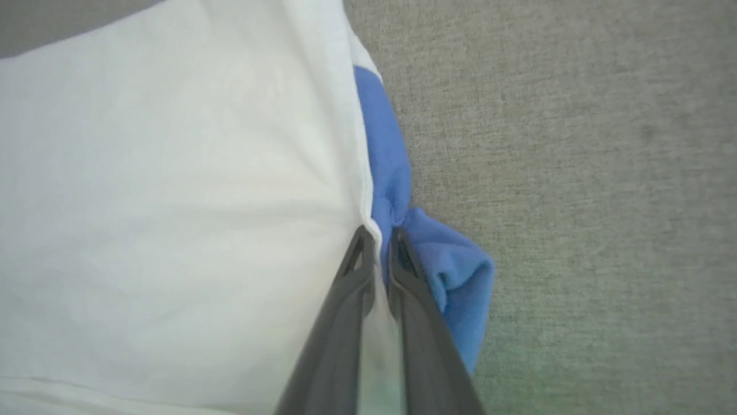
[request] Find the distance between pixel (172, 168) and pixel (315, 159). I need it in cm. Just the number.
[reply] 6.9
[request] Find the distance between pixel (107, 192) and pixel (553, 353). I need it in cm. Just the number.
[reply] 19.9
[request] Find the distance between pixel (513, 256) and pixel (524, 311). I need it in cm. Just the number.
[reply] 1.9
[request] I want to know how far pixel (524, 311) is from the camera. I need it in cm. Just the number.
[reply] 9.5
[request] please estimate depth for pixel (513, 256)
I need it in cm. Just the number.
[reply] 9.7
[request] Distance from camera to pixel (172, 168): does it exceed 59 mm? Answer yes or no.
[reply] Yes.
